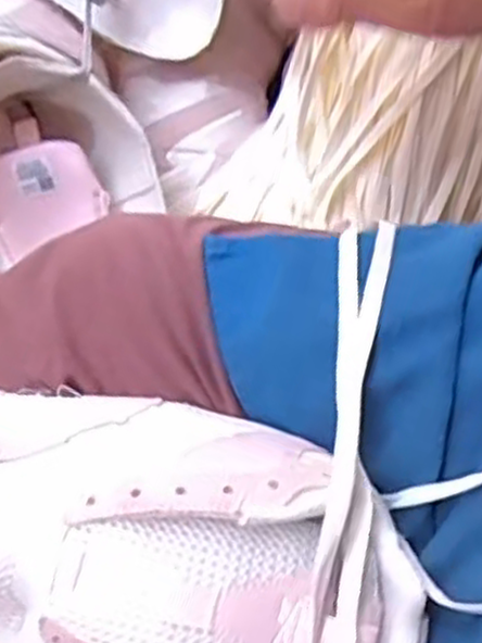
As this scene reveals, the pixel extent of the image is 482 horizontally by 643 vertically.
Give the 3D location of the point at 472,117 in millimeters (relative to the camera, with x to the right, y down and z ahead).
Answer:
(153, -132, 544)

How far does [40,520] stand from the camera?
0.986ft

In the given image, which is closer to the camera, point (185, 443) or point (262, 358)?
point (185, 443)

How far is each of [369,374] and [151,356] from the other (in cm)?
9.9

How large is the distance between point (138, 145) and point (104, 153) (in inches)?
1.74

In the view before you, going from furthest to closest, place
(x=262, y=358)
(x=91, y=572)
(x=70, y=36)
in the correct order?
(x=70, y=36), (x=262, y=358), (x=91, y=572)

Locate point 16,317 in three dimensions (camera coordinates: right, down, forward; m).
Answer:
(-0.105, 0.000, 0.397)

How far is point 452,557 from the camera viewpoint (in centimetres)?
35.5

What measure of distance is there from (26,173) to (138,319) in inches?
11.00

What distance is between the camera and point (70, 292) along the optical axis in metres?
0.384

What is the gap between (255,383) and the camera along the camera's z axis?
0.368 metres

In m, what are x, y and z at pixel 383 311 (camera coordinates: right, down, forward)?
(0.063, -0.004, 0.359)

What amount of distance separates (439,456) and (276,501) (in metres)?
0.092

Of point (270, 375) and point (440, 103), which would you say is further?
point (440, 103)

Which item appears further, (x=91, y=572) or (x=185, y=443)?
(x=185, y=443)

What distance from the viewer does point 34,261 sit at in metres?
0.411

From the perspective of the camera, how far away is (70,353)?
0.384 meters

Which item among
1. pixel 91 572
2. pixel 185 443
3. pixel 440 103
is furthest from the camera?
pixel 440 103

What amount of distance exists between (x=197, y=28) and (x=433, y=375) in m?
0.403

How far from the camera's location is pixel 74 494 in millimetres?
307

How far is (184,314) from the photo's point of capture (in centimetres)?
36.7

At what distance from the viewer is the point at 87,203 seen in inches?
24.05

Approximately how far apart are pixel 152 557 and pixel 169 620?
24mm
